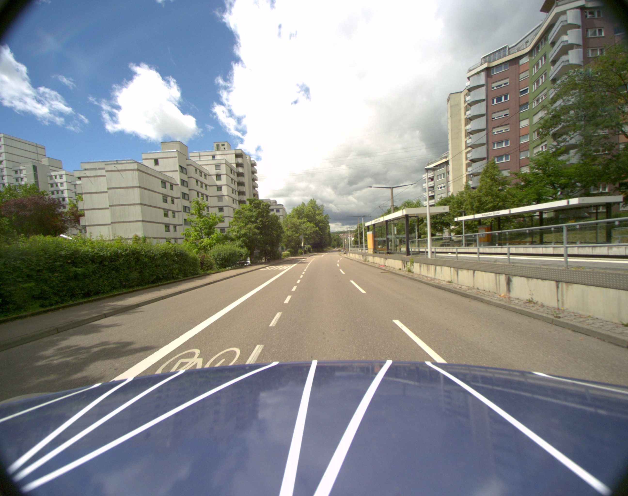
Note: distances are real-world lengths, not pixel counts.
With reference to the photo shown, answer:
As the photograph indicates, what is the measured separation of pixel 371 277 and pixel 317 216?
6663cm

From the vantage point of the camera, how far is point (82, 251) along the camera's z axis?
23.9 feet

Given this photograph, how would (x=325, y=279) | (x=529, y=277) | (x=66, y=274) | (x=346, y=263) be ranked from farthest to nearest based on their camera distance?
1. (x=346, y=263)
2. (x=325, y=279)
3. (x=66, y=274)
4. (x=529, y=277)

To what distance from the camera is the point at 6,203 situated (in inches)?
1424

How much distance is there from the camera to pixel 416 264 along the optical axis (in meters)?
11.1

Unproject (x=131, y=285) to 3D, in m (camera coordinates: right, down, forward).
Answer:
(-7.49, 1.42, 9.00)

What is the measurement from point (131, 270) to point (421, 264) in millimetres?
12683

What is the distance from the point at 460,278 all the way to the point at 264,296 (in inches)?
273

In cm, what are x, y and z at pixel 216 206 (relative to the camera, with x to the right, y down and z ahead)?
(-2581, -1157, 5788)

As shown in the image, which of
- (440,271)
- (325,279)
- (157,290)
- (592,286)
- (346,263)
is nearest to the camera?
(592,286)

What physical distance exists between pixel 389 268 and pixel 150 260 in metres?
13.7

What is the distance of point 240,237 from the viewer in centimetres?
2428

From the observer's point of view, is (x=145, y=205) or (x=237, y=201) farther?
(x=237, y=201)

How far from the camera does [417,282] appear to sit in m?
9.76

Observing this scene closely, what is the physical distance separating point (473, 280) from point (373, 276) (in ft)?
19.9

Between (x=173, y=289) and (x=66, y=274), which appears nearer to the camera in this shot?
(x=66, y=274)

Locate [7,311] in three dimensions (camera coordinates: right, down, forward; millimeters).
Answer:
(-7660, 1531, 5498)

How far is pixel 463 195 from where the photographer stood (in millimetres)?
34479

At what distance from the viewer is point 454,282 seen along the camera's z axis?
799 centimetres

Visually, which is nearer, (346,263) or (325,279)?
(325,279)

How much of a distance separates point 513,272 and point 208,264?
1617cm

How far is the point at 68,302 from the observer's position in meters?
6.94

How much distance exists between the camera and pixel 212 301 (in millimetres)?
7674
